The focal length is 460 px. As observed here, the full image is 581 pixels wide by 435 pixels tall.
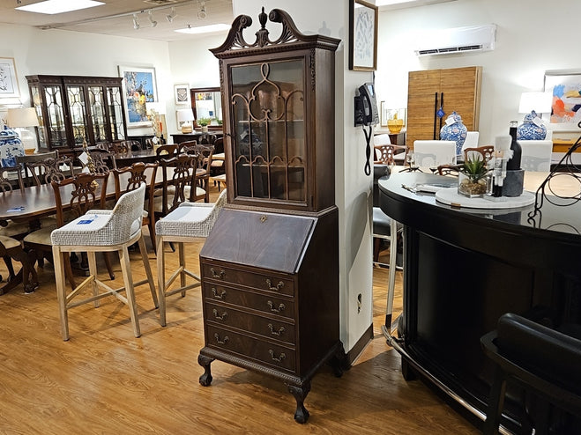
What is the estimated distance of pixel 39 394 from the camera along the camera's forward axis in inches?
91.6

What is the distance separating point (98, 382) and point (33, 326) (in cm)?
97

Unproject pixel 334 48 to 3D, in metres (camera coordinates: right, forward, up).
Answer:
(0.20, 2.10, 0.77)

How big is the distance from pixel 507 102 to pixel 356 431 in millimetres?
6499

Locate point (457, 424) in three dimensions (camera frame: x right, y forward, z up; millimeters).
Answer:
(740, 2066, -924)

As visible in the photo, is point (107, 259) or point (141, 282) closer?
point (141, 282)

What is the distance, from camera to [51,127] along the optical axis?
23.9ft

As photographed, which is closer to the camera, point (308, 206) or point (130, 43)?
point (308, 206)

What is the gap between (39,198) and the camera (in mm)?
3783

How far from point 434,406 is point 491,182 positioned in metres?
1.08

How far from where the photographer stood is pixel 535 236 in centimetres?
152

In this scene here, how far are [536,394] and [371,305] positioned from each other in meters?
1.54

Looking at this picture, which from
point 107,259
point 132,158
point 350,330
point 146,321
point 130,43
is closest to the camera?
point 350,330

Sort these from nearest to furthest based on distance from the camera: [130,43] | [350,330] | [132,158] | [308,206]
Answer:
[308,206] → [350,330] → [132,158] → [130,43]

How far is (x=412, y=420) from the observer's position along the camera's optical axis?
2.11 m

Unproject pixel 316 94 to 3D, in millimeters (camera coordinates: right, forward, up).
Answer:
(111, 2013, 539)

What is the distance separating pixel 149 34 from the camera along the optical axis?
8.65 m

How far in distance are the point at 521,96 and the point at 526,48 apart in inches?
28.1

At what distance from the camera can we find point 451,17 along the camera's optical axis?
721cm

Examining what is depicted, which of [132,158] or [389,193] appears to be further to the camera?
[132,158]

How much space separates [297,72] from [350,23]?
0.37 m

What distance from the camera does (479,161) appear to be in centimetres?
199

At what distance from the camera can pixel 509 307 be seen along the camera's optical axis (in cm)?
181
